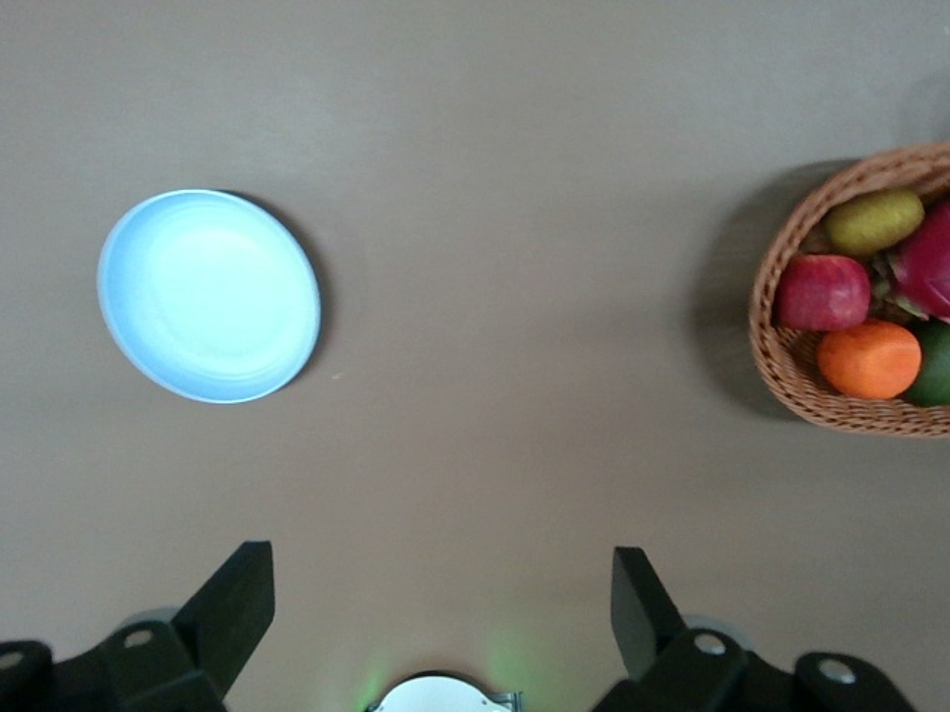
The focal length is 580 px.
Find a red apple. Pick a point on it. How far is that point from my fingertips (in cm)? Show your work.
Where the fingertips would meet: pixel (443, 579), depth ≈ 16.4 cm
Red apple: pixel (820, 291), depth ≈ 45.3 cm
Forward = object depth - fingertip depth = 45.3 - 16.4 = 28.9 cm
Right of the fingertips ≈ 28.1 cm
Down from the fingertips ≈ -11.9 cm
Straight-line distance = √(forward² + right² + down²) = √(28.9² + 28.1² + (-11.9)²) = 42.0 cm
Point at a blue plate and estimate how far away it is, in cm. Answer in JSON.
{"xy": [210, 294], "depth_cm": 54.3}
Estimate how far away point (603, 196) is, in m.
0.511
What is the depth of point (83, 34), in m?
0.479
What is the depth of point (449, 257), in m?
0.532
